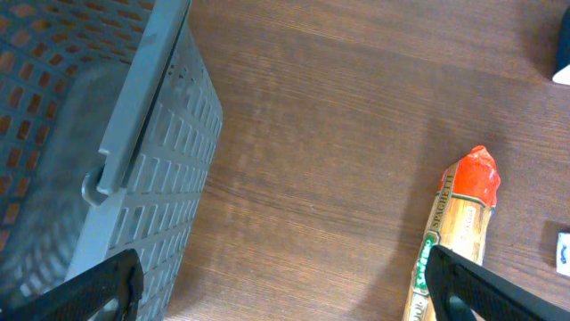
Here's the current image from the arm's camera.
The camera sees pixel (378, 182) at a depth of 16.2in.
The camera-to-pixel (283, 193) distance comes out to 16.3in.
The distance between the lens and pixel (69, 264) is 15.4in.
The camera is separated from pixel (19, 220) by 15.3in.
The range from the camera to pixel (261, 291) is 15.7in.
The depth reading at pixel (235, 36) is 17.7in.
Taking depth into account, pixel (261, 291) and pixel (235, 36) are 15.0in apart.
